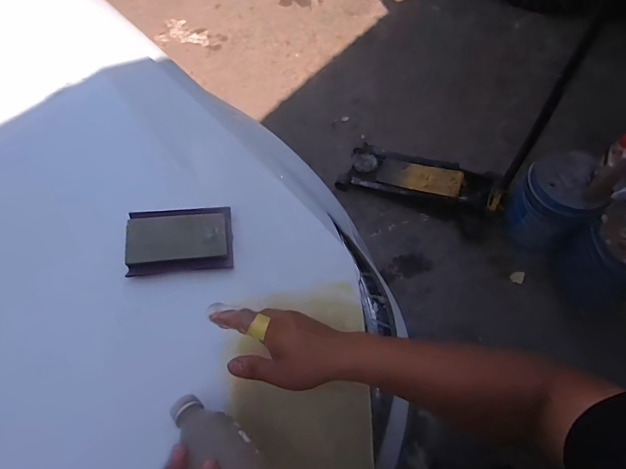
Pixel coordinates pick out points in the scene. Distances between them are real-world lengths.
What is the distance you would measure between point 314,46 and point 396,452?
219.5cm

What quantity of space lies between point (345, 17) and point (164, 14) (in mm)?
1102

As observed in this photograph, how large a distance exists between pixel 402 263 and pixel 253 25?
1784 mm

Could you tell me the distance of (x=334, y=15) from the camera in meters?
2.409

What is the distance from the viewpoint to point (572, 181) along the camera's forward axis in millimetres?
1336

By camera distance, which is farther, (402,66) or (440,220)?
(402,66)

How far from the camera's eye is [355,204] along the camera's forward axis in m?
1.723

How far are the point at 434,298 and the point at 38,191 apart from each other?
4.199 feet

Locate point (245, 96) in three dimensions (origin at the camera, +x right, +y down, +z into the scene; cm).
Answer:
(-36.0, -75.1, 215.2)

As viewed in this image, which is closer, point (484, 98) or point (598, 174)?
point (598, 174)

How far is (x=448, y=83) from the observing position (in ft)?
7.235

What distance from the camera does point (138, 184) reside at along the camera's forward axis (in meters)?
0.795

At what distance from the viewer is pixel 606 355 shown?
4.466 ft

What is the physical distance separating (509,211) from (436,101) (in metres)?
0.972

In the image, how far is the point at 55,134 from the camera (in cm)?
71.1

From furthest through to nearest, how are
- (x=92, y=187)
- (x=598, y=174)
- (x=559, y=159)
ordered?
(x=559, y=159), (x=598, y=174), (x=92, y=187)

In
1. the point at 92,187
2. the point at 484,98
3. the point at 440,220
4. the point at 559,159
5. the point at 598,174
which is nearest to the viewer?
the point at 92,187

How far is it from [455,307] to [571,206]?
1.777 ft

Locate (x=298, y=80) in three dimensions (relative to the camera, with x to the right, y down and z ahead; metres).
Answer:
(-0.072, -0.857, 2.171)

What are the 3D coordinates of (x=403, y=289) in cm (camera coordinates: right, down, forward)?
(36.6, 21.9, 152.5)

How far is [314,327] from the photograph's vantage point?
420 millimetres

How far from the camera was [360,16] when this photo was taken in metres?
2.372
